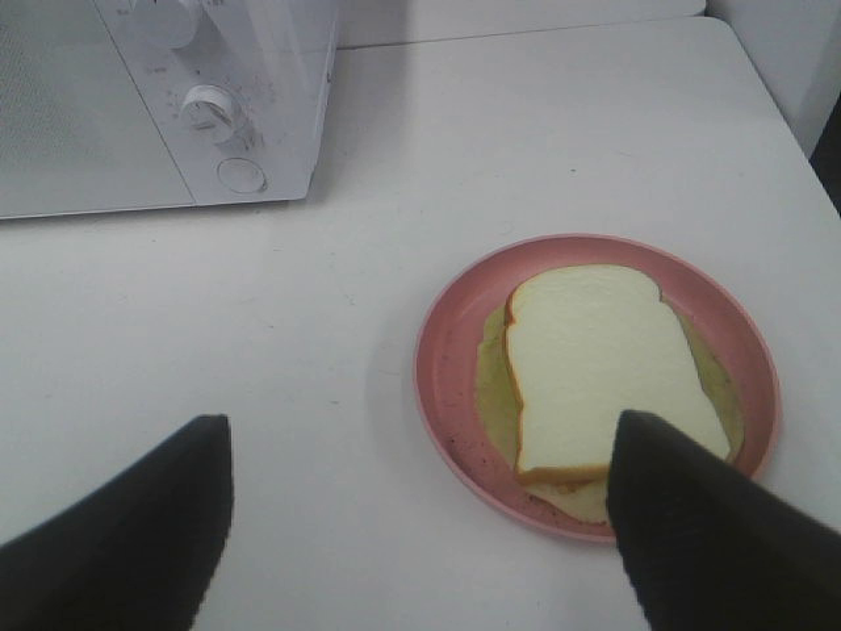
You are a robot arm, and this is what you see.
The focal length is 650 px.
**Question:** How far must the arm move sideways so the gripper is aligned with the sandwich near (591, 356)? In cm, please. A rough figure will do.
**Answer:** right by 10

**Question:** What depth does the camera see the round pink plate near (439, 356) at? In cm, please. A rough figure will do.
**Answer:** 43

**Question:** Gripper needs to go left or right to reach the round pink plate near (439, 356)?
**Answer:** right

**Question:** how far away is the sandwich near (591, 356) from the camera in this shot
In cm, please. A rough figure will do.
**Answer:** 38

